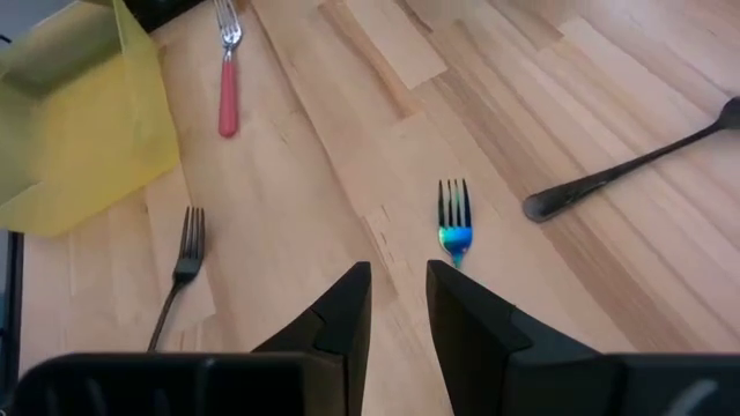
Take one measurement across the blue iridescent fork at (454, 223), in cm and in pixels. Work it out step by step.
Actual size ≈ 2.3 cm
Edge pixels: (438, 223), (471, 223)
Size in pixels = 471 - 438 = 33 px
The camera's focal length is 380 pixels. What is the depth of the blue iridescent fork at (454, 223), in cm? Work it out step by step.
Distance from the camera = focal length × actual size / size in pixels = 380 × 2.3 / 33 = 26.5 cm
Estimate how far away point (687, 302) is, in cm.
22.4
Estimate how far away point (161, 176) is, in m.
0.385
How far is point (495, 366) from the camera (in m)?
0.064
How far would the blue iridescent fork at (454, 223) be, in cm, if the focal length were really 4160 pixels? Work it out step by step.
Distance from the camera = focal length × actual size / size in pixels = 4160 × 2.3 / 33 = 289.9 cm
